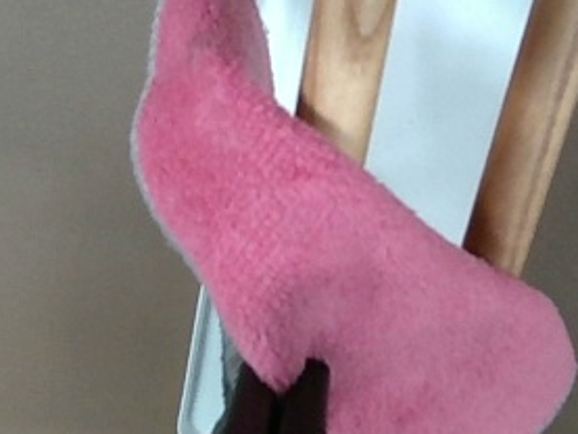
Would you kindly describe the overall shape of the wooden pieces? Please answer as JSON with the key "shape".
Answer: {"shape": "long and straight"}
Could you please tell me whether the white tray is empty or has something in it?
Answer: The white tray has something in it.
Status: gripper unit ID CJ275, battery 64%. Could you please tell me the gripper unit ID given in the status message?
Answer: The gripper unit ID is CJ275.
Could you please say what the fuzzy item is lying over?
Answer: It is lying over the wooden pieces and the white tray.
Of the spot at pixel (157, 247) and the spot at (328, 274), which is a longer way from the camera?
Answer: the spot at pixel (157, 247)
